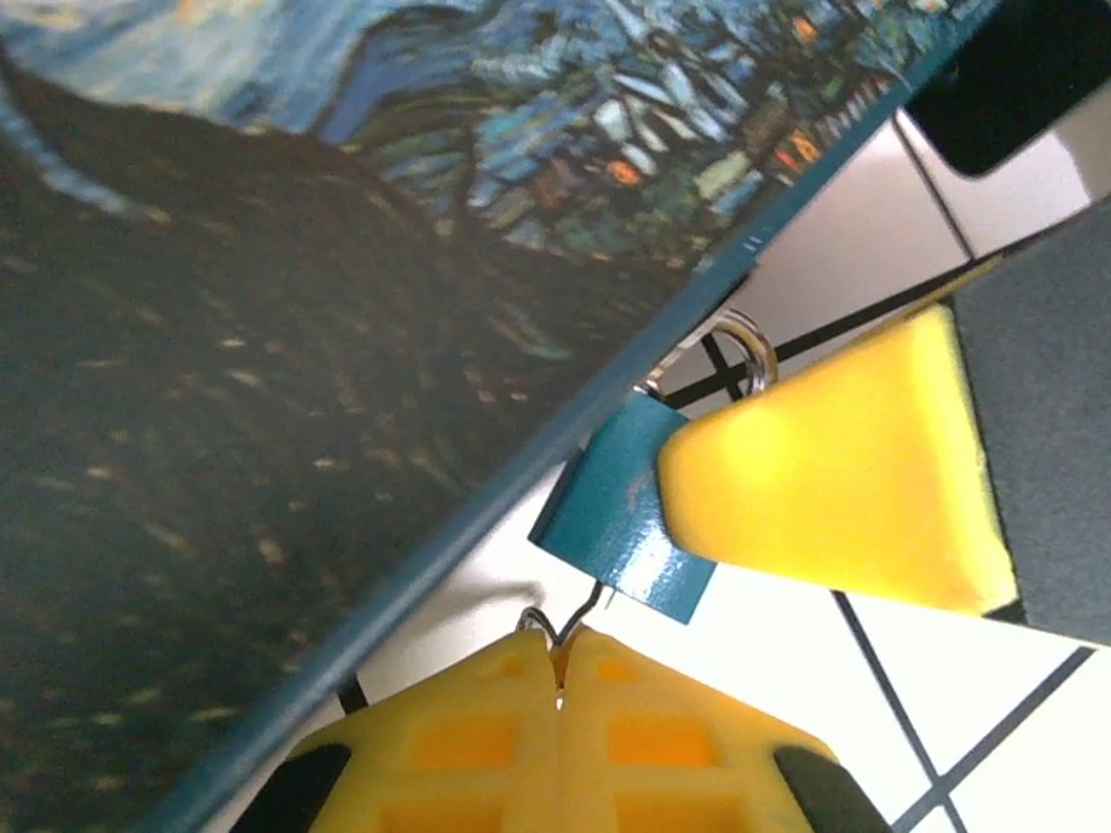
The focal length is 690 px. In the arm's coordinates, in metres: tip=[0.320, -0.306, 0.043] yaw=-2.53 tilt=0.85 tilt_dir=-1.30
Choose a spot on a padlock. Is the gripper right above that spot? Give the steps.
Padlock: pixel (608, 507)
Where the gripper would land: (496, 666)
Error right in the picture ≈ 0.003 m
Error up in the picture ≈ 0.021 m
Picture right, in the arm's axes = (cos(yaw), sin(yaw)) = (cos(-2.53), sin(-2.53)) = (-0.819, -0.574)
Picture up, in the arm's axes = (-sin(yaw), cos(yaw)) = (0.574, -0.819)
Move = error right × picture right + error up × picture up = 0.003 × (-0.819, -0.574) + 0.021 × (0.574, -0.819) = (0.010, -0.019) m
Target = tip + move = (0.320, -0.306) + (0.010, -0.019) = (0.330, -0.325) m
Length of the move = √(0.010² + (-0.019)²) = 0.021 m
Lined up (within 0.02 m)? 0.021 ≥ 0.02, so no
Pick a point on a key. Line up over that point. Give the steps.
Key: pixel (587, 608)
Where the gripper would land: (496, 666)
Error right in the picture ≈ 0.016 m
Error up in the picture ≈ 0.011 m
Picture right, in the arm's axes = (cos(yaw), sin(yaw)) = (cos(-2.53), sin(-2.53)) = (-0.819, -0.574)
Picture up, in the arm's axes = (-sin(yaw), cos(yaw)) = (0.574, -0.819)
Move = error right × picture right + error up × picture up = 0.016 × (-0.819, -0.574) + 0.011 × (0.574, -0.819) = (-0.007, -0.018) m
Target = tip + move = (0.320, -0.306) + (-0.007, -0.018) = (0.313, -0.324) m
Length of the move = √((-0.007)² + (-0.018)²) = 0.019 m
Already lined up (within 0.02 m)? 0.019 < 0.02, so yes
